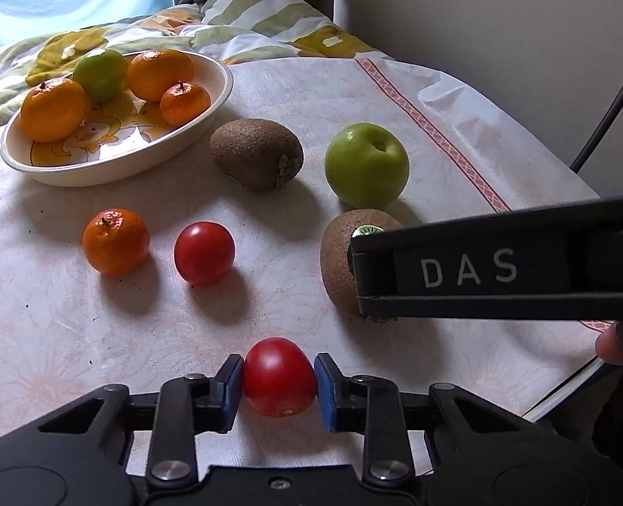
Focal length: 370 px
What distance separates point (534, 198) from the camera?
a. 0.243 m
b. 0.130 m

a.

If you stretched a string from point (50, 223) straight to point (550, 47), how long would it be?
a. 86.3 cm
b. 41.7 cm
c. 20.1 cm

a.

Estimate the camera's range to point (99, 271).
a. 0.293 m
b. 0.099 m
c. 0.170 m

c.

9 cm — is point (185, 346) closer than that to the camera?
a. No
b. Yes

a.

